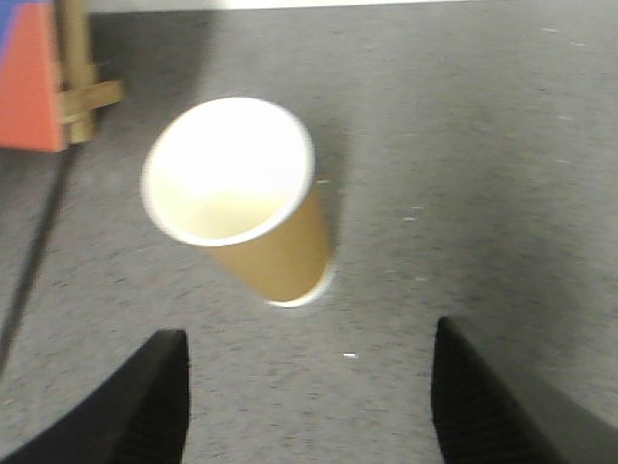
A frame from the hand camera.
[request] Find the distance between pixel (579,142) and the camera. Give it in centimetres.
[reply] ~42.6 cm
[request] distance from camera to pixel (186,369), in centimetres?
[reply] ~11.6 cm
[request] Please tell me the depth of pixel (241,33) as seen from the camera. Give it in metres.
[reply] ~0.553 m
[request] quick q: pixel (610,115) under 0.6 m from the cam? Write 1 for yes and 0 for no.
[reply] 1
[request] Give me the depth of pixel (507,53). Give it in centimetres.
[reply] ~47.5 cm
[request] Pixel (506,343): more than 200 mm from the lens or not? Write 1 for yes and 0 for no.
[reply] 1
